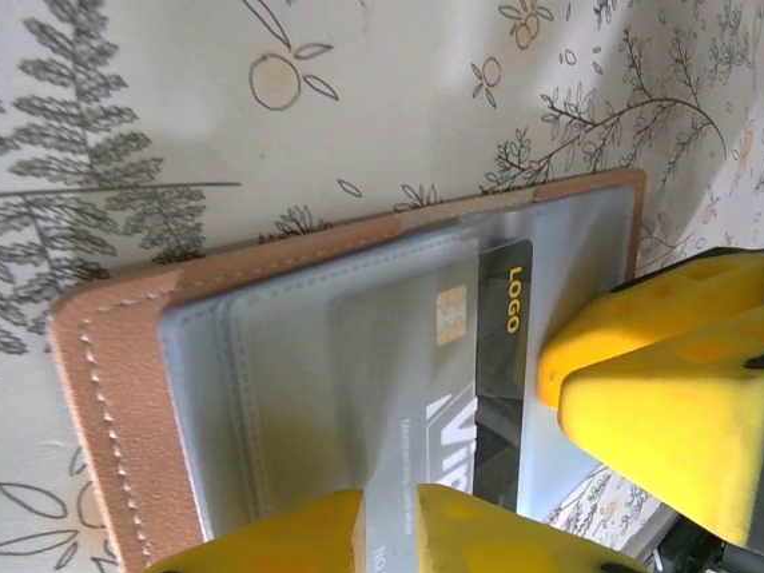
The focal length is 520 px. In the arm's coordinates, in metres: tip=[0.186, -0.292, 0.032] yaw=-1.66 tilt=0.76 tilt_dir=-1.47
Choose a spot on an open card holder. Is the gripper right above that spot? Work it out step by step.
Open card holder: at (115, 386)
Going straight down, the gripper lands at: (358, 489)
Error right in the picture ≈ -0.037 m
Error up in the picture ≈ 0.033 m
Picture right, in the arm's axes = (cos(yaw), sin(yaw)) = (cos(-1.66), sin(-1.66)) = (-0.089, -0.996)
Picture up, in the arm's axes = (-sin(yaw), cos(yaw)) = (0.996, -0.089)
Move = error right × picture right + error up × picture up = -0.037 × (-0.089, -0.996) + 0.033 × (0.996, -0.089) = (0.036, 0.034) m
Goal = tip + move = (0.186, -0.292) + (0.036, 0.034) = (0.222, -0.258) m
Length of the move = √(0.036² + 0.034²) = 0.050 m
Lined up (within 0.02 m)? 0.050 ≥ 0.02, so no
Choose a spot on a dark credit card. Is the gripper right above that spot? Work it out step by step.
Dark credit card: at (502, 334)
Going straight down, the gripper lands at: (358, 489)
Error right in the picture ≈ 0.043 m
Error up in the picture ≈ 0.021 m
Picture right, in the arm's axes = (cos(yaw), sin(yaw)) = (cos(-1.66), sin(-1.66)) = (-0.089, -0.996)
Picture up, in the arm's axes = (-sin(yaw), cos(yaw)) = (0.996, -0.089)
Move = error right × picture right + error up × picture up = 0.043 × (-0.089, -0.996) + 0.021 × (0.996, -0.089) = (0.017, -0.045) m
Goal = tip + move = (0.186, -0.292) + (0.017, -0.045) = (0.203, -0.337) m
Length of the move = √(0.017² + (-0.045)²) = 0.048 m
Lined up (within 0.02 m)? 0.048 ≥ 0.02, so no
